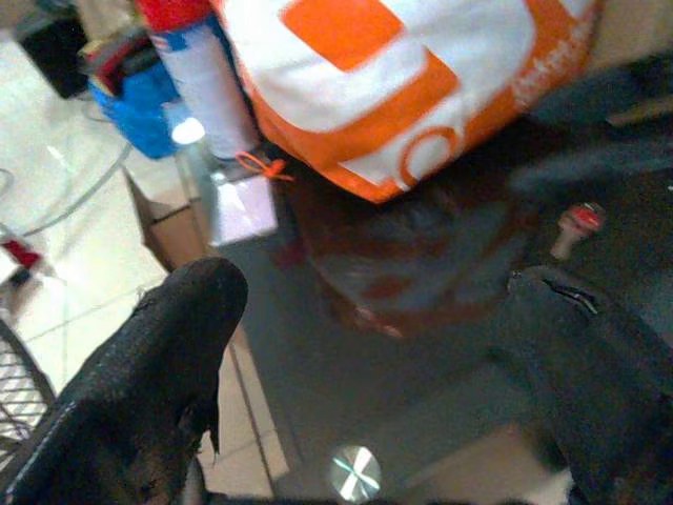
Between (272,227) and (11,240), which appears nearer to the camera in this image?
(272,227)

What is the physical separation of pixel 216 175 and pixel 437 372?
1.046ft

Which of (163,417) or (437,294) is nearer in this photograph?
(163,417)

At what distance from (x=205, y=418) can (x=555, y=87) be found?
43.1 cm

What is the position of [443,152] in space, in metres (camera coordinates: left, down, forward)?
(-0.090, -0.088, 0.371)

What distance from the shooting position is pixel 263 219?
0.413m

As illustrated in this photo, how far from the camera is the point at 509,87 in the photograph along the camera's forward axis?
0.356 m

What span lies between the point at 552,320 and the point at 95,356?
80 mm

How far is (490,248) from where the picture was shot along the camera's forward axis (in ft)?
1.145

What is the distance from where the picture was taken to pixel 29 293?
1.078 metres

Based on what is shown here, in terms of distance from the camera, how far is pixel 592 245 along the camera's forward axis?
0.331m

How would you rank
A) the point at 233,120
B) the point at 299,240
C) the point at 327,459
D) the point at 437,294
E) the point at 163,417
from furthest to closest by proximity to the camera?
the point at 233,120 → the point at 299,240 → the point at 437,294 → the point at 327,459 → the point at 163,417

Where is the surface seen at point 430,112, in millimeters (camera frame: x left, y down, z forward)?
(-72, -112, 337)

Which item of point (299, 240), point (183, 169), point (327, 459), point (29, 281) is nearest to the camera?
point (327, 459)

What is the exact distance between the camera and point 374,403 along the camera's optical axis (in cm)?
29.8

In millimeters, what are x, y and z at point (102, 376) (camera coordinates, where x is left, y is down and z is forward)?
(33, 17, 59)

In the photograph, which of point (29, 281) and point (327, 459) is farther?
point (29, 281)

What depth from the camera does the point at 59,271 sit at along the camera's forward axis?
43.14 inches

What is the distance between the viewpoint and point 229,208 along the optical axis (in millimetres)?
432

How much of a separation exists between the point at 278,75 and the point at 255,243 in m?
0.156

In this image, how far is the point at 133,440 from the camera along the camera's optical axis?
6.1cm

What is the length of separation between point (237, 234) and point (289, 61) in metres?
0.171

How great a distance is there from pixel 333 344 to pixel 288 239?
0.116m
